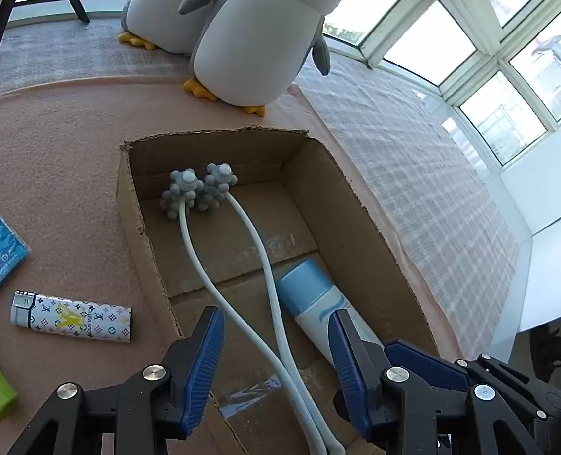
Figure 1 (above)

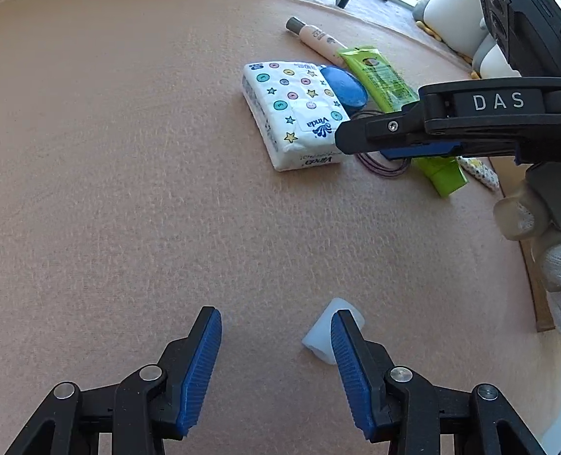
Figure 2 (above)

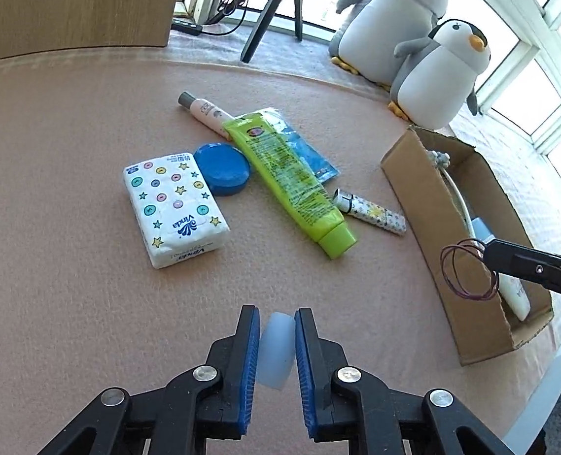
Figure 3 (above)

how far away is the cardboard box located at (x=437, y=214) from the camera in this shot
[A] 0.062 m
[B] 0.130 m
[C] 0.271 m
[C] 0.271 m
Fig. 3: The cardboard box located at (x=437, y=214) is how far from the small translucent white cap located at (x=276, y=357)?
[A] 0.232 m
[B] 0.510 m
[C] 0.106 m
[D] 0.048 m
[A] 0.232 m
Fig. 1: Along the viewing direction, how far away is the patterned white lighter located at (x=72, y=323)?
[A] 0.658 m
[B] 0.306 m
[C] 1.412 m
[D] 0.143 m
[D] 0.143 m
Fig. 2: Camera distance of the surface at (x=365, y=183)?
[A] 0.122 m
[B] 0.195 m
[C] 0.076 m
[B] 0.195 m
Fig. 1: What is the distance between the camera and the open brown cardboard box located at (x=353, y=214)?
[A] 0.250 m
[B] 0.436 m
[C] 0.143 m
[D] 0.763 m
[A] 0.250 m
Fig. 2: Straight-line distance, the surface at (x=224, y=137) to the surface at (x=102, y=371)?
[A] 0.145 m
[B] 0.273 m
[A] 0.145 m
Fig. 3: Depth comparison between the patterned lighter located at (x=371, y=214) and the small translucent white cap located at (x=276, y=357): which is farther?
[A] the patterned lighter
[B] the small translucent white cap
[A] the patterned lighter
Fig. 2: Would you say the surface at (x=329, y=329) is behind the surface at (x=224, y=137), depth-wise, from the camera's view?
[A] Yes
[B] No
[B] No
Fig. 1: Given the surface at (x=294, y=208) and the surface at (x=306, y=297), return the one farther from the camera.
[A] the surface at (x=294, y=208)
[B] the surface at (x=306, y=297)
[A] the surface at (x=294, y=208)
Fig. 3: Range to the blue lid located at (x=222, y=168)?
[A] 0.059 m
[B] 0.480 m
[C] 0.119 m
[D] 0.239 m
[D] 0.239 m
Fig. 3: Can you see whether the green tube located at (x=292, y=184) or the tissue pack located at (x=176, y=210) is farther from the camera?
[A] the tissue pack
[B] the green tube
[B] the green tube
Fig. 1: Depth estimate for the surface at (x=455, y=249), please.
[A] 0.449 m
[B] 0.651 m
[A] 0.449 m
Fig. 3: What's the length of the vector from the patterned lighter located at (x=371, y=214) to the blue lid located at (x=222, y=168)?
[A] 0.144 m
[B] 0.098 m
[A] 0.144 m
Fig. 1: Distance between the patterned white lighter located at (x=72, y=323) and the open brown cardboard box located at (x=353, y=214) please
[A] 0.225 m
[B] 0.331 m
[A] 0.225 m
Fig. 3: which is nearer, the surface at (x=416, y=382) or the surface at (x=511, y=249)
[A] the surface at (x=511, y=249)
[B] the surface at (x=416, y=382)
[A] the surface at (x=511, y=249)
